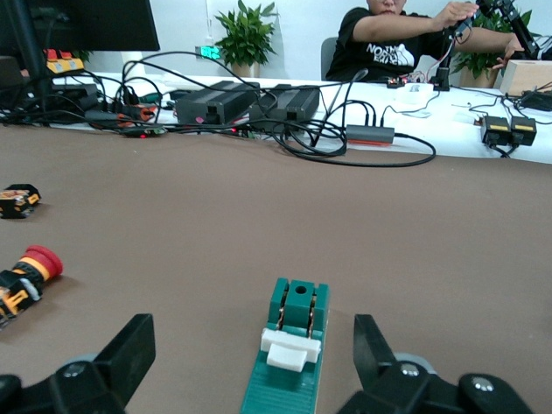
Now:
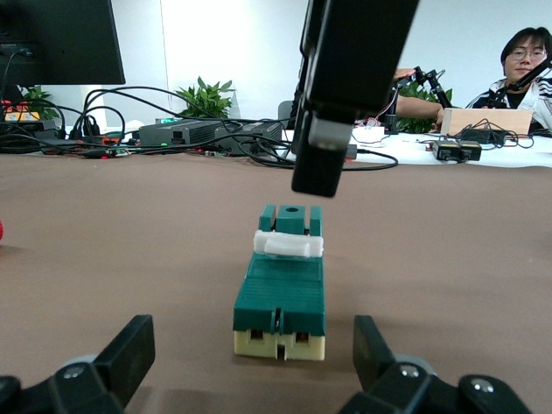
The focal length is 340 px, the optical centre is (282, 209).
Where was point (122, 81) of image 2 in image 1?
[157, 47]
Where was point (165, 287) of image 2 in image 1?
[191, 344]
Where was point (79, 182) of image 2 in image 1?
[121, 179]
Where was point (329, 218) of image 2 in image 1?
[346, 250]
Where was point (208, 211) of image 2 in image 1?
[235, 232]
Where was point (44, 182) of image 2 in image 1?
[91, 178]
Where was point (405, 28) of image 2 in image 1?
moved
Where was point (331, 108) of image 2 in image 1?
moved
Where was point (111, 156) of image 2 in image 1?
[150, 135]
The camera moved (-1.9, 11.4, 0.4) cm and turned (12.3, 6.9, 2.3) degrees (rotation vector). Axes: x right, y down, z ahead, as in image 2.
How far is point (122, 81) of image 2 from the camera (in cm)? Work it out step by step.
Same point in image 1: (157, 47)
Lens distortion: small
With the camera's turn undone = (157, 47) rotated by (-12.3, -6.9, -2.3) degrees = (115, 129)
Shift in y = 129 - 81 = 48 px
Pixels from centre = 129 - 209 = -80 px
Depth = (focal length * move down - pixels from centre * move ahead) / shift = (340 * 11.4 - (-80) * 0.4) / 48 = (3876 - (-32)) / 48 = 3908 / 48 = 81.4 cm
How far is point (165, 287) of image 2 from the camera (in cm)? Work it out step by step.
Same point in image 1: (191, 344)
Lens distortion: small
With the camera's turn undone = (191, 344) rotated by (-12.3, -6.9, -2.3) degrees = (139, 452)
Shift in y = 452 - 287 = 165 px
Pixels from centre = 452 - 209 = 243 px
Depth = (focal length * move down - pixels from centre * move ahead) / shift = (340 * 11.4 - 243 * 0.4) / 165 = (3876 - 97.2) / 165 = 3778.8 / 165 = 22.9 cm
